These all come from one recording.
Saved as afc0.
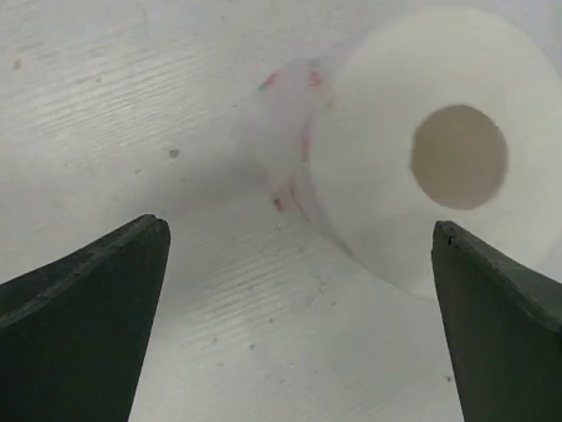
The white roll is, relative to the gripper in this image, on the right.
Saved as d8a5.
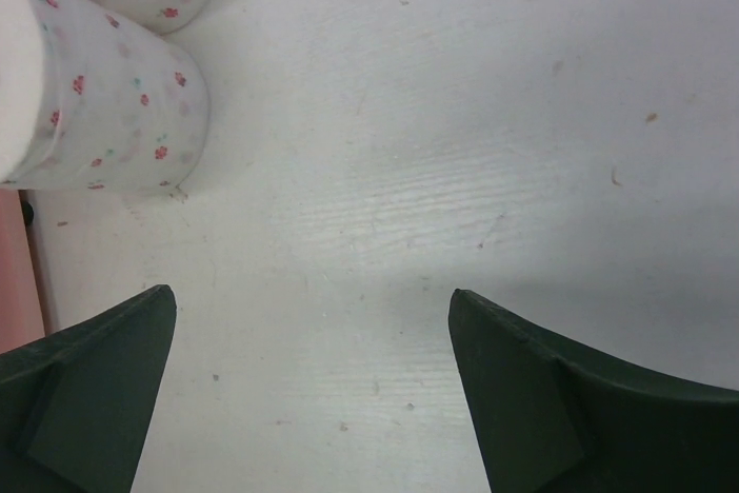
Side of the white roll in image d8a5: left.
